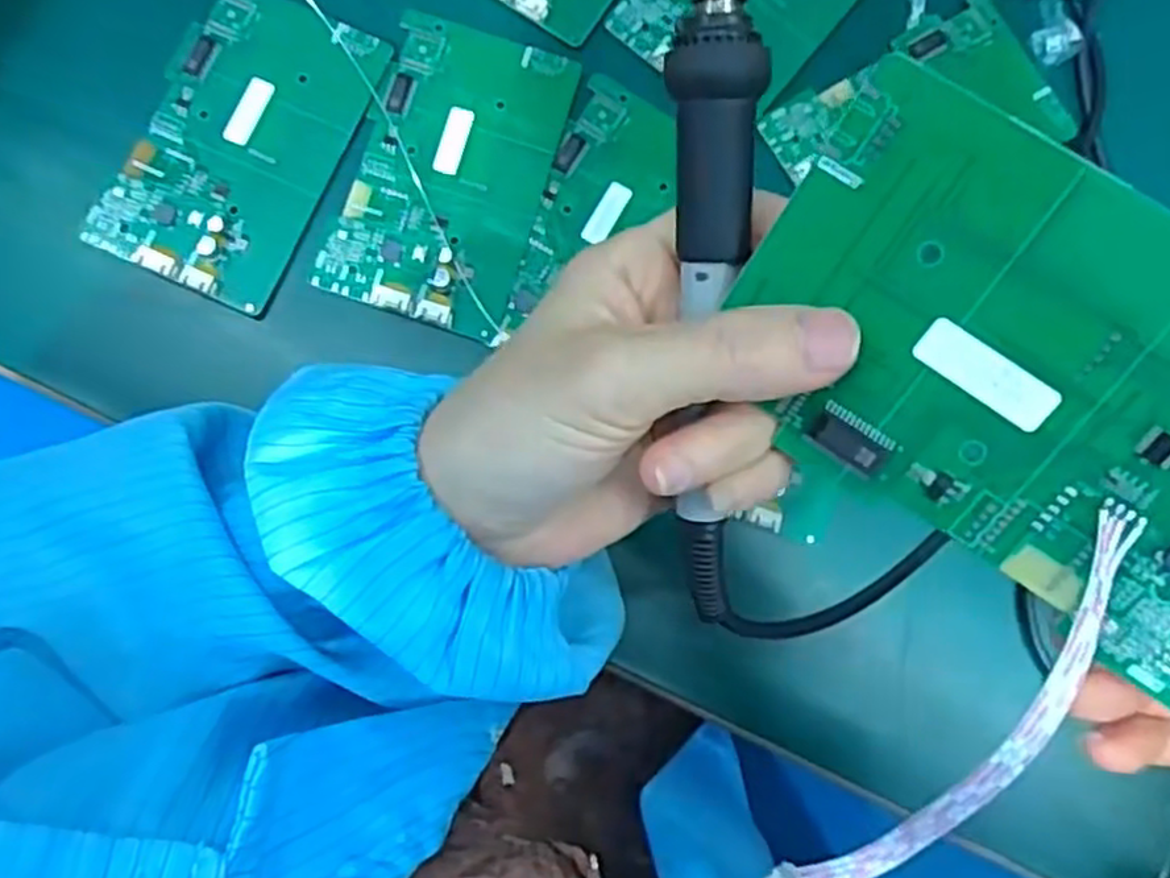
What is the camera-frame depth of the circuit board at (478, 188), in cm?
37.7
